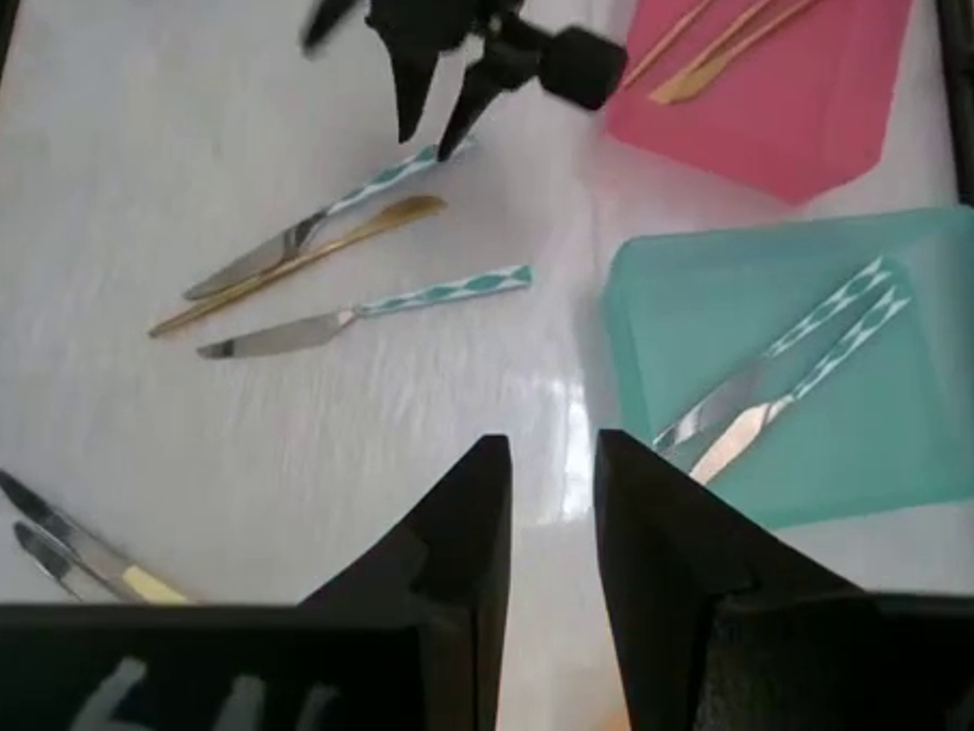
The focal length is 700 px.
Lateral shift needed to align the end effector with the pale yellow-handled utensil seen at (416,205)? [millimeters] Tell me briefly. Probably 54 mm to the left.
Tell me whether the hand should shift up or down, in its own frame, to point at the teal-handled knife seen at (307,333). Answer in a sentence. It's down in the gripper's frame.
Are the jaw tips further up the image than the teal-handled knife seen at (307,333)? No.
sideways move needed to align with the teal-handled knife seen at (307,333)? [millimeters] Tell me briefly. About 127 mm to the left, I think.
